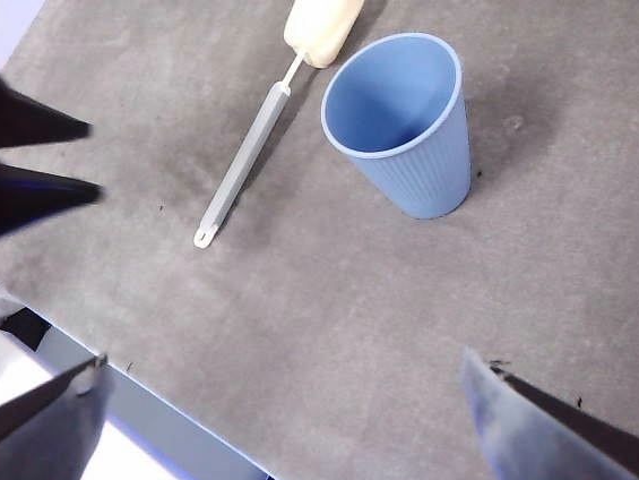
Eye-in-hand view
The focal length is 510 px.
As the camera sees it, are both 'the gripper isn't left of the cup' and 'the cup isn't right of the gripper' true?
[1] no
[2] yes
1
If the arm jogs its gripper a bit to the left in the camera image, does that move it away from or toward the cup?
[1] away from
[2] toward
1
